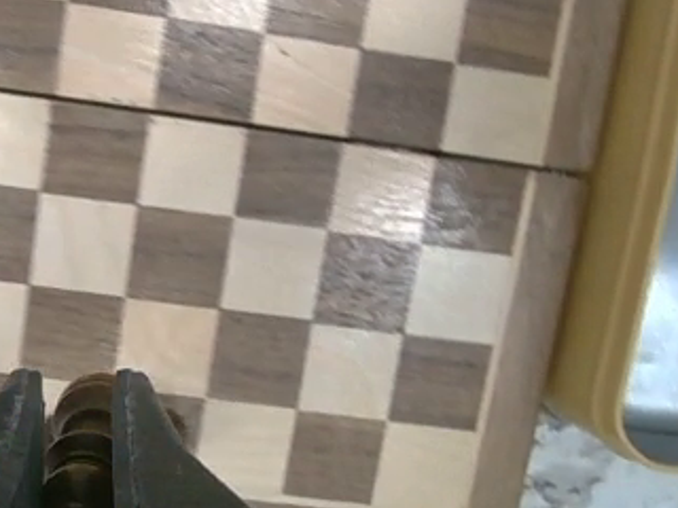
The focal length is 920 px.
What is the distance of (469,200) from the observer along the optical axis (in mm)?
311

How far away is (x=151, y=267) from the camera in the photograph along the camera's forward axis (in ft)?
0.94

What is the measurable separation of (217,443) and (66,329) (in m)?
0.06

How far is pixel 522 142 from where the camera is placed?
31.3 cm

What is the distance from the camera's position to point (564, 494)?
365 mm

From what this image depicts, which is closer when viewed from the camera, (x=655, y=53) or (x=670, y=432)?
(x=655, y=53)

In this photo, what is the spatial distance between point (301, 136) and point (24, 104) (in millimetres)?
87

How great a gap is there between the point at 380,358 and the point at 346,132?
75 millimetres

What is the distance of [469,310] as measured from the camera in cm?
31.6

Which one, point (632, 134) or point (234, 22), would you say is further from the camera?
point (632, 134)

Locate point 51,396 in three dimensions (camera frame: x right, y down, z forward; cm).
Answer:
(-9.1, 4.6, 28.0)

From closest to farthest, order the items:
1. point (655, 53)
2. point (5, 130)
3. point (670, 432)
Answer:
point (5, 130)
point (655, 53)
point (670, 432)

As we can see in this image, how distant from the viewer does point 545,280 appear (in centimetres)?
32.2

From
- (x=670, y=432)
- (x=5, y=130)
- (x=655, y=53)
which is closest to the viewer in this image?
(x=5, y=130)

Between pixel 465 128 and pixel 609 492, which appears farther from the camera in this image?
pixel 609 492

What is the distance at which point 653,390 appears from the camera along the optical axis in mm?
365

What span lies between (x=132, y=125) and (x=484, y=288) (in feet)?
0.41

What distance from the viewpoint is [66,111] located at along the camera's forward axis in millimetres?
273

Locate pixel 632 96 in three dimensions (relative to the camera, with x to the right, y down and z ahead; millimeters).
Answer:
(87, -48, 310)

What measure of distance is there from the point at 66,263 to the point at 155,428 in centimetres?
18.0

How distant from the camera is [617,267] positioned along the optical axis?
0.31 m

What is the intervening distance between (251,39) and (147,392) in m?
0.18

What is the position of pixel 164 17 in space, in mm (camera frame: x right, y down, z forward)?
(-53, -72, 277)
